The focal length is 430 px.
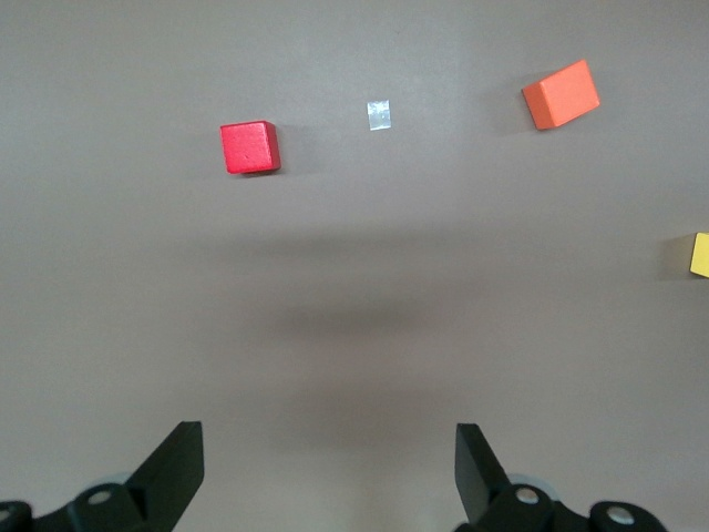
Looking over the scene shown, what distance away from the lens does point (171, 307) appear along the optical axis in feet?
1.77

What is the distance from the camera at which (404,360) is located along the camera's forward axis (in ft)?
1.83

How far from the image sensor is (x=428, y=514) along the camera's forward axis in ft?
2.06

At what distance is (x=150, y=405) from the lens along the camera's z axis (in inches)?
22.68

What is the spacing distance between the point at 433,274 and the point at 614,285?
0.749 feet

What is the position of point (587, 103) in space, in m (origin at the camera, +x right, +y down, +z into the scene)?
(0.237, -0.173, 0.440)

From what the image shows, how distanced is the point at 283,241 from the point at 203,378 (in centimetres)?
21.7

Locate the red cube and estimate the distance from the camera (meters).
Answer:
[249,147], 0.447 meters

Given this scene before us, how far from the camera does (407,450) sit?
1.951ft

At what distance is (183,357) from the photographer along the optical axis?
0.56 metres

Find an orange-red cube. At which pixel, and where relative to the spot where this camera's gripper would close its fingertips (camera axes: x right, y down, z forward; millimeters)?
(561, 94), offset (219, -243, 272)

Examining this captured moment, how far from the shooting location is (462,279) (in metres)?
0.53

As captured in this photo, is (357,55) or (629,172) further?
(629,172)

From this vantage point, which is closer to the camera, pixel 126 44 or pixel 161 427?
pixel 126 44

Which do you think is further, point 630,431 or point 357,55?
point 630,431

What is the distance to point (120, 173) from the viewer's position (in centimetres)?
49.5

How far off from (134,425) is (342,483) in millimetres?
301

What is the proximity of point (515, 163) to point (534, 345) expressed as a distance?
23.3cm

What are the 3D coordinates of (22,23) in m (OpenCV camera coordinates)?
(-0.355, -0.261, 0.453)
